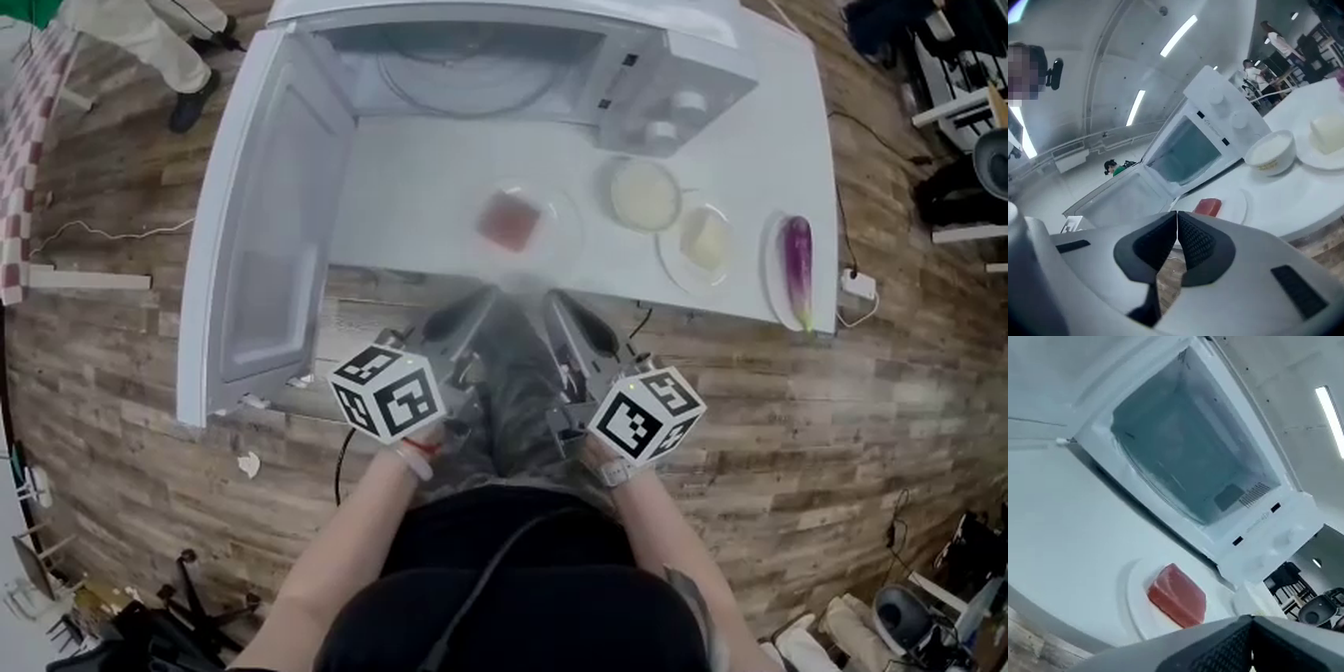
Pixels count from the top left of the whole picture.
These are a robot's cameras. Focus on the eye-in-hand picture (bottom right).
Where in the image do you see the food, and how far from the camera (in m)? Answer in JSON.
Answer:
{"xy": [1178, 595], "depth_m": 0.162}

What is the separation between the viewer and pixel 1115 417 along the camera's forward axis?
334 mm

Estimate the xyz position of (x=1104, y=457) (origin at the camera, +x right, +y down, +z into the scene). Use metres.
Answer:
(-0.105, -0.067, 0.271)

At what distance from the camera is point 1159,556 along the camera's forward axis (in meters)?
0.252

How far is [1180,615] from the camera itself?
0.148 metres

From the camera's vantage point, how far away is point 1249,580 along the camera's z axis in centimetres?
31.5

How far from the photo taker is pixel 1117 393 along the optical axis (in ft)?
0.780

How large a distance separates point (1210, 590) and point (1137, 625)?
177mm

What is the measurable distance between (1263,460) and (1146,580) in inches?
10.66

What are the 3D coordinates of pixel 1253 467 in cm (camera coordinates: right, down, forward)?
(18.4, -9.5, 40.7)

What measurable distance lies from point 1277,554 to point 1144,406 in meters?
0.465

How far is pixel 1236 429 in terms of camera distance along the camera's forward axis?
37.6 centimetres

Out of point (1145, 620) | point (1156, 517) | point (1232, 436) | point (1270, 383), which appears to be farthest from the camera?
point (1270, 383)

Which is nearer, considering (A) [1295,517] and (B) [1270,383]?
(A) [1295,517]

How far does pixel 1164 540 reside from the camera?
0.305 m

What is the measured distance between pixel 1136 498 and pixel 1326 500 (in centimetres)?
401.8

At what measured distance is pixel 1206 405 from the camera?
1.382 ft

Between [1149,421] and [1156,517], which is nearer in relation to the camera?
[1156,517]
